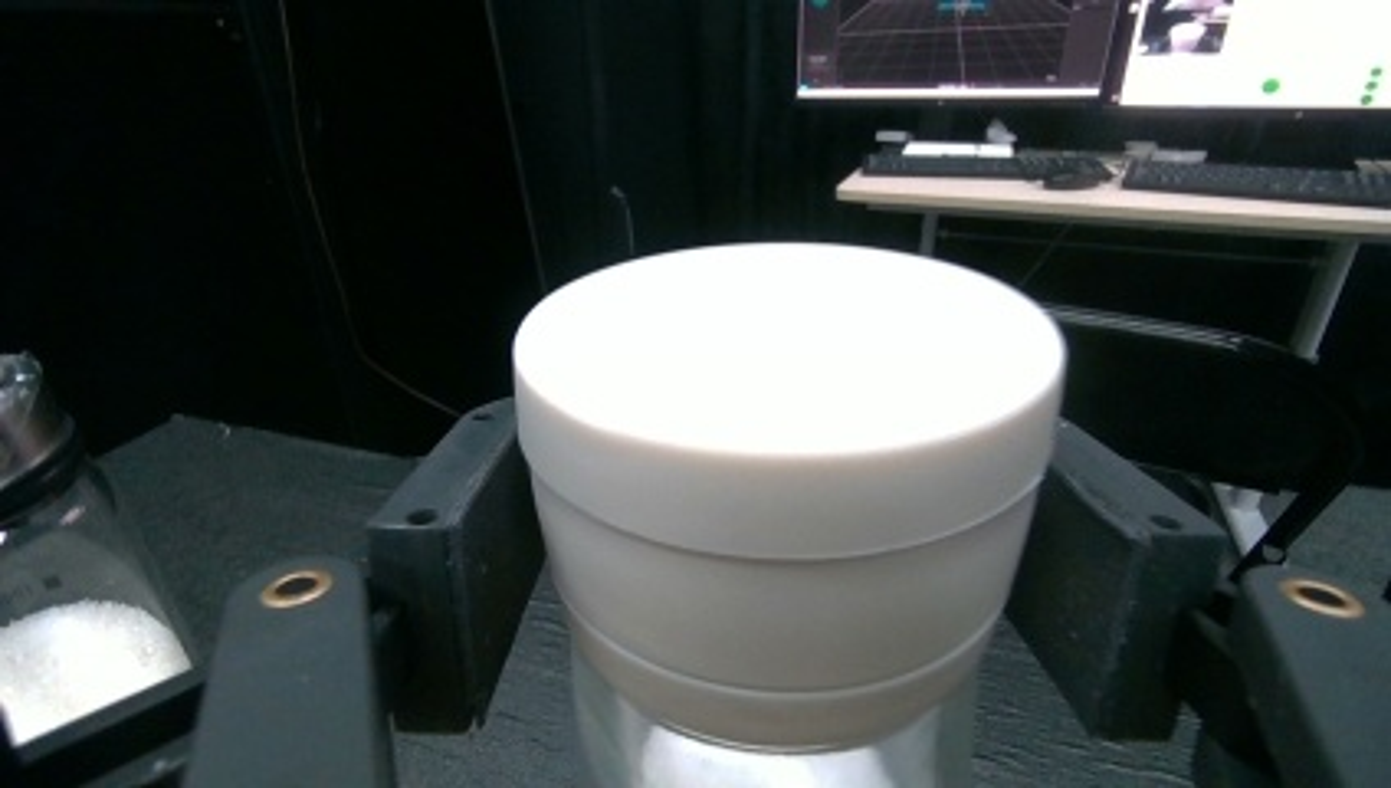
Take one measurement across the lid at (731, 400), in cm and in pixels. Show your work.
Actual span ≈ 5.3 cm
Endpoints: (516, 400), (1058, 400)
Span in pixels = 1058 − 516 = 542 px
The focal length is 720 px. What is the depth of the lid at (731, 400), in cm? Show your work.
Distance from the camera = focal length × actual span ÷ span in pixels = 720 × 5.3 ÷ 542 = 7.0 cm
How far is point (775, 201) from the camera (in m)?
2.118
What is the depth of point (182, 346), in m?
1.147
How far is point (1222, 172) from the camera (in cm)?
131.3
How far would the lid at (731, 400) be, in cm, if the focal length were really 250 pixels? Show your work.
Distance from the camera = focal length × actual span ÷ span in pixels = 250 × 5.3 ÷ 542 = 2.4 cm
